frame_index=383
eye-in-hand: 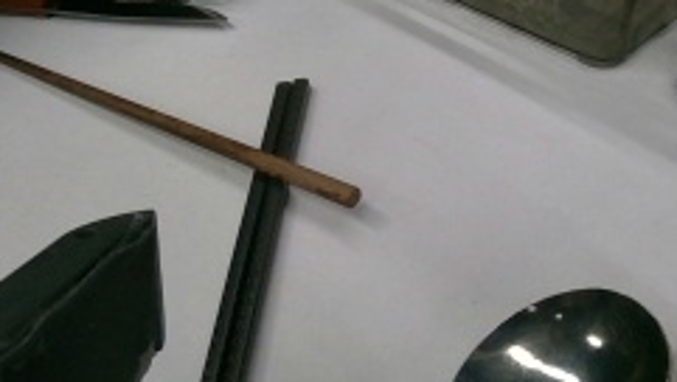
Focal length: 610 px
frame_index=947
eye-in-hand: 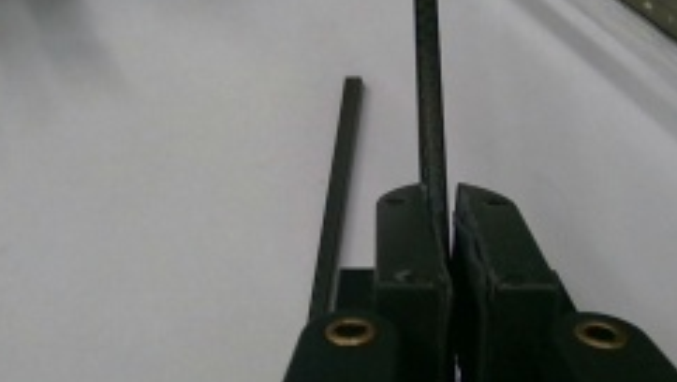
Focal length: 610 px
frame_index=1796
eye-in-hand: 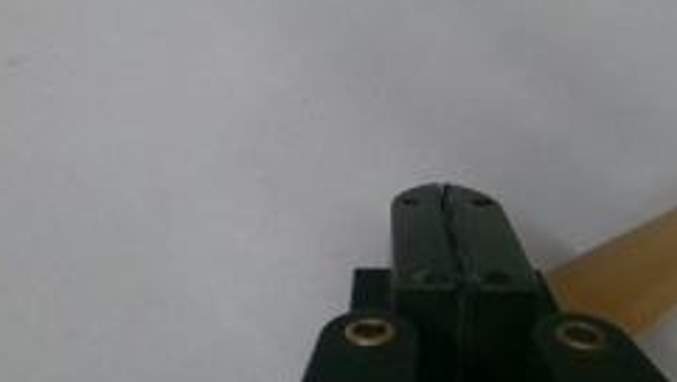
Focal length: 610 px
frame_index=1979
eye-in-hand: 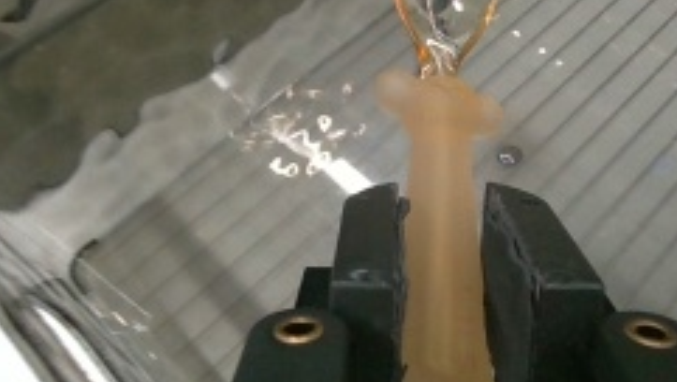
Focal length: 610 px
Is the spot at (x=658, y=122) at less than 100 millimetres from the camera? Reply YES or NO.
NO
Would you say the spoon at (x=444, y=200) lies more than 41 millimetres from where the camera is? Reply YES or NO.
YES
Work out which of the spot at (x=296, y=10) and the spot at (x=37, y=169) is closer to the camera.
the spot at (x=37, y=169)
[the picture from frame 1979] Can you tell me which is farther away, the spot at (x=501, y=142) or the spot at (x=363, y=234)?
the spot at (x=501, y=142)
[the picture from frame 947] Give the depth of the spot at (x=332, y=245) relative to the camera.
187 millimetres
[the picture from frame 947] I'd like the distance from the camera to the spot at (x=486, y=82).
211 millimetres
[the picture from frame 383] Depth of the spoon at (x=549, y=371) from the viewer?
134 millimetres
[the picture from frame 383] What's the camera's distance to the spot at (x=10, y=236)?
218 millimetres
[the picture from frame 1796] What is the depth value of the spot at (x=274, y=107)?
136 millimetres
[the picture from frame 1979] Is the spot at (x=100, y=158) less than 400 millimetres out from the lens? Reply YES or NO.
YES
